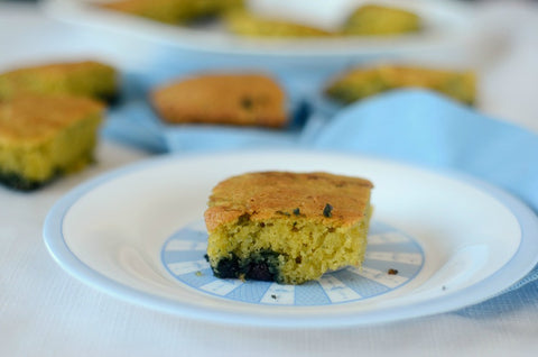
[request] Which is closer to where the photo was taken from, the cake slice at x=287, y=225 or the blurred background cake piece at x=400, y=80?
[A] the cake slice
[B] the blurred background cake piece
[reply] A
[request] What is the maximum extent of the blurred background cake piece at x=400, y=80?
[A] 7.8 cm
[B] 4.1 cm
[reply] A
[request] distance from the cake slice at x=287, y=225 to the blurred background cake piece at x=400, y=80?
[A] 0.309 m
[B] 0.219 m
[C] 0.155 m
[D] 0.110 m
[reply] B
